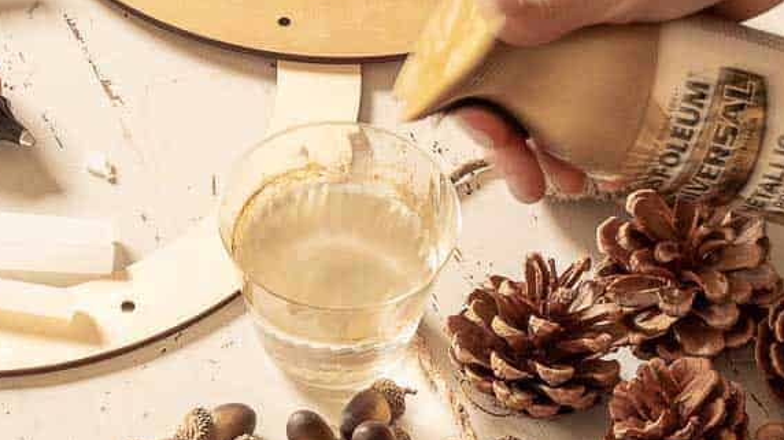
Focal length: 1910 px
Prompt: Please compute the straight-line distance between the water in glass cup at pixel (339, 247) and the point at (309, 25).
[1] 5.2 in [2] 2.5 in
Response: 1

Prompt: Does the point at (322, 239) lie beyond 46 in of the camera?
[1] Yes [2] No
Response: 2

Prompt: What's the camera's distance to the water in glass cup?
[1] 49.8 in [2] 25.4 in [3] 97.6 in
Response: 2

Prompt: camera to the point at (500, 213) distance pls
[1] 7.6 in [2] 4.0 in [3] 27.7 in [4] 14.5 in
Response: 3

Prompt: Please compute the straight-line distance between the point at (500, 213) and the point at (322, 239).
[1] 4.9 in [2] 3.4 in
Response: 2

Prompt: If I'm looking through this camera, how far away is the point at (228, 403)?
[1] 25.5 in [2] 38.9 in
Response: 1

Prompt: Is the point at (309, 25) more than 12 in from where the picture was taken?
[1] Yes [2] No
Response: 1

